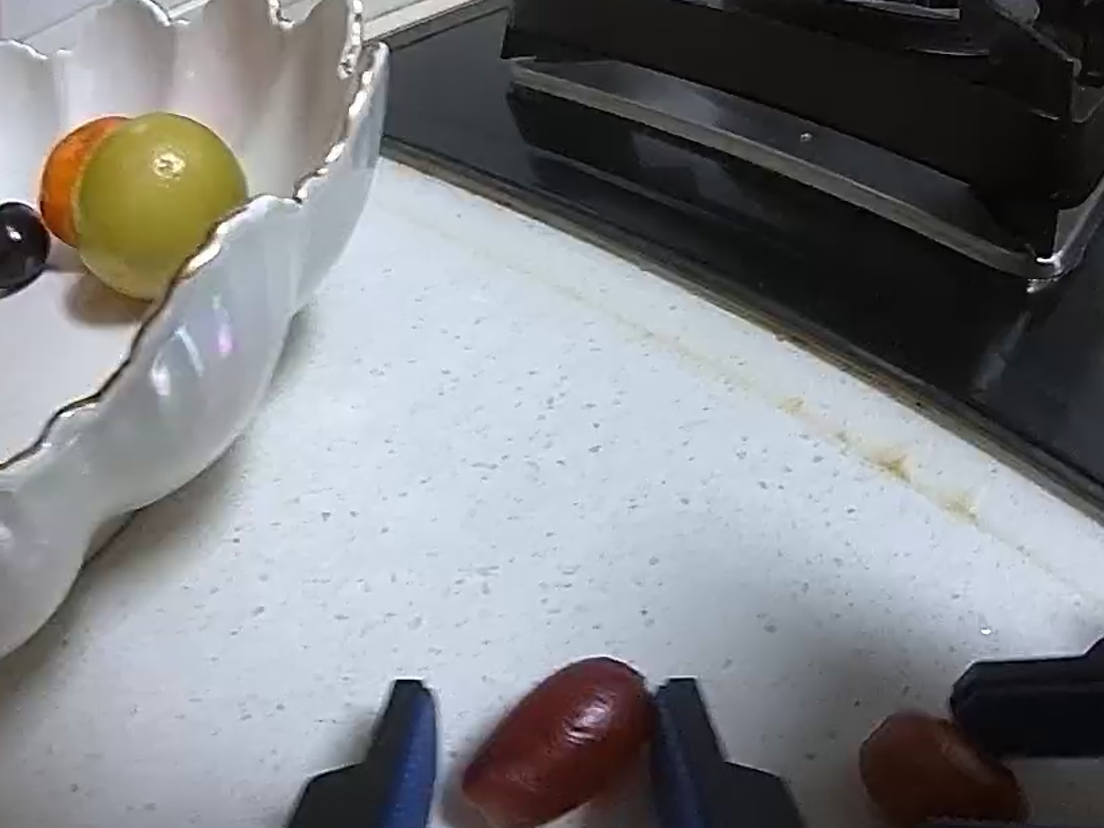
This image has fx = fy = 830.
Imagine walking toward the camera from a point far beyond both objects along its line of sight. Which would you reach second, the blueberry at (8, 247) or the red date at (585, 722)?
the red date
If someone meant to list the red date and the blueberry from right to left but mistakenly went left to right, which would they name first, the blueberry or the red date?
the blueberry
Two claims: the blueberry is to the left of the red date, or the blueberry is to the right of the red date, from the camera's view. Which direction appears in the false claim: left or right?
right
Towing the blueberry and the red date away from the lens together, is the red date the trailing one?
yes
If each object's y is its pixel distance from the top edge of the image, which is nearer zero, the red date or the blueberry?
the blueberry
